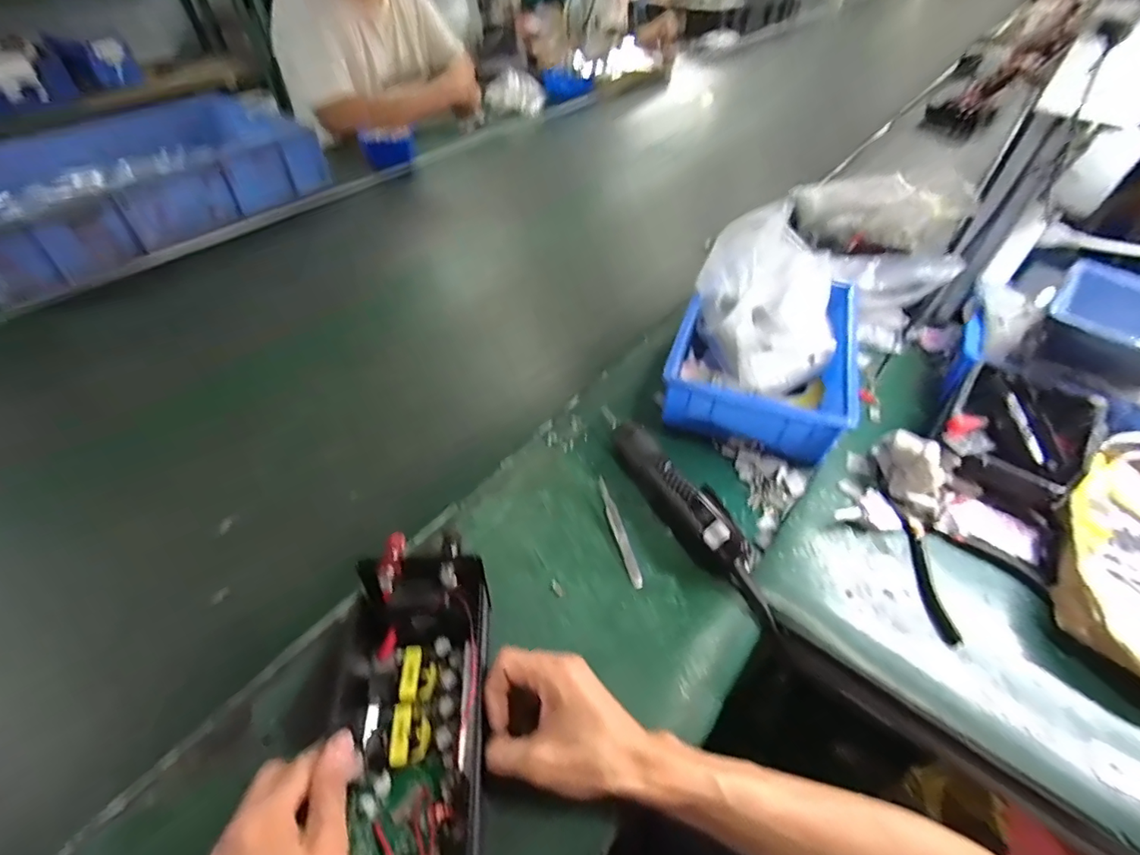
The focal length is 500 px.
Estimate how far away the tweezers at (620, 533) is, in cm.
51.3
